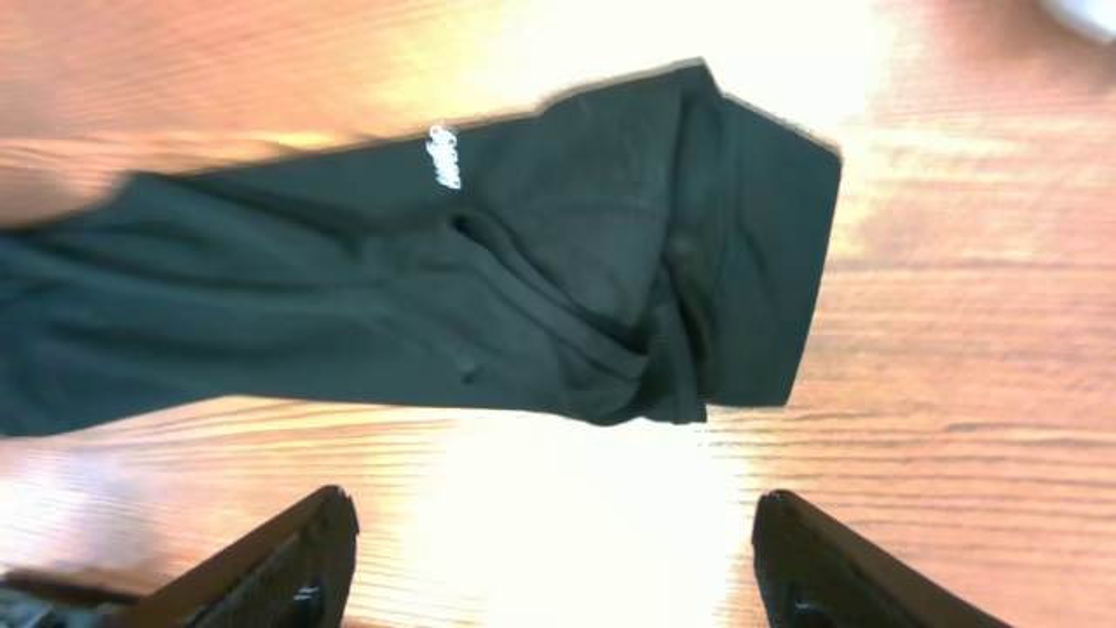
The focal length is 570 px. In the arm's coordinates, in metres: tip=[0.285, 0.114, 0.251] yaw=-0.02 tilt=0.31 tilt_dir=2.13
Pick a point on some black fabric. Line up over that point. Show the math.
Black fabric: pixel (586, 288)
Going straight down, the gripper lands at: (627, 302)
Error right in the picture ≈ -0.024 m
Error up in the picture ≈ 0.008 m
Picture right, in the arm's axes = (cos(yaw), sin(yaw)) = (cos(-0.02), sin(-0.02)) = (1.000, -0.020)
Picture up, in the arm's axes = (-sin(yaw), cos(yaw)) = (0.020, 1.000)
Move = error right × picture right + error up × picture up = -0.024 × (1.000, -0.020) + 0.008 × (0.020, 1.000) = (-0.024, 0.008) m
New position = tip + move = (0.285, 0.114) + (-0.024, 0.008) = (0.261, 0.122) m
Distance to move = √((-0.024)² + 0.008²) = 0.025 m
Lined up to begin with (within 0.02 m)? 0.025 ≥ 0.02, so no
